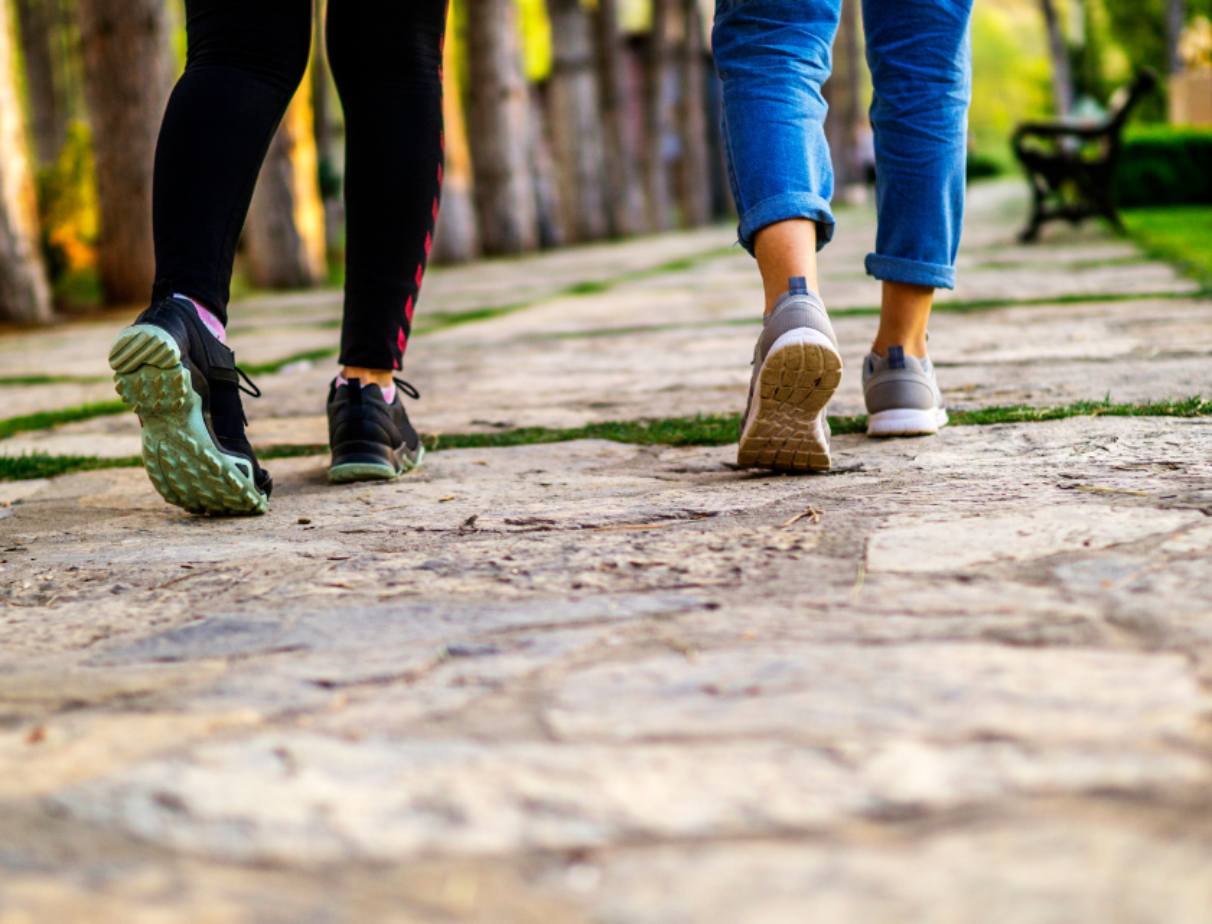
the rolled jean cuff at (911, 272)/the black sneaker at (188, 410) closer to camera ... The black sneaker.
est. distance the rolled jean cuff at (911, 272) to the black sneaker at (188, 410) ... 100 centimetres.
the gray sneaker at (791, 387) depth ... 221 centimetres.
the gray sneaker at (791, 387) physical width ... 10 centimetres.
